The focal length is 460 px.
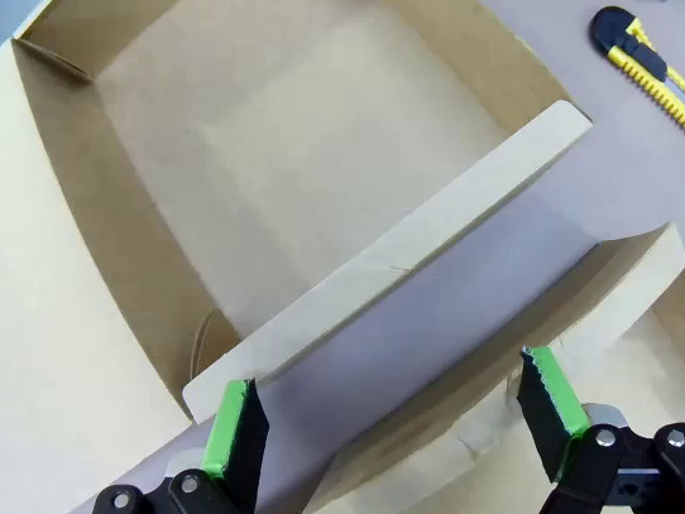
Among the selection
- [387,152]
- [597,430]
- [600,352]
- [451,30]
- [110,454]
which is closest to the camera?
[597,430]

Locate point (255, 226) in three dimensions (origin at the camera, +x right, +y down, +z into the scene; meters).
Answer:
(-0.049, -0.017, 0.254)

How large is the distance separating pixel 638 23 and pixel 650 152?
3.27 inches

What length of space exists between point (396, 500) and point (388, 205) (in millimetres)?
151

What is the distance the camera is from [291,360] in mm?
157

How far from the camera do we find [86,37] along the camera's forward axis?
0.246 meters

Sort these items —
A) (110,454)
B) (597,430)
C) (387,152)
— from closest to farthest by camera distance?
(597,430) < (110,454) < (387,152)

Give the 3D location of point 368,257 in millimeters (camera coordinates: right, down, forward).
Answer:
(9, 0, 154)

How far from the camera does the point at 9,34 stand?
1.032 feet

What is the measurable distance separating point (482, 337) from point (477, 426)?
0.098m

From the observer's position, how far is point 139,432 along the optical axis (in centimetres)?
16.2

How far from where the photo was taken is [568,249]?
22.5cm

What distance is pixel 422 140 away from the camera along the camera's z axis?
241mm

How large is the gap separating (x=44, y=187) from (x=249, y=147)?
11.8cm

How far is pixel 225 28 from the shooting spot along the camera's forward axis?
0.266 m

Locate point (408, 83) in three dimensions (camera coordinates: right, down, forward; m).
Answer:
(0.037, -0.097, 0.244)

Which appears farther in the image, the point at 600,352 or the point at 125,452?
the point at 125,452

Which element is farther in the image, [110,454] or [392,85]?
[392,85]

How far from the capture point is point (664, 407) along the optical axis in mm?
210

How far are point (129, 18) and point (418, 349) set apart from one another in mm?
280

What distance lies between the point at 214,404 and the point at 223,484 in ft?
0.215

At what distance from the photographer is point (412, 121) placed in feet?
0.795
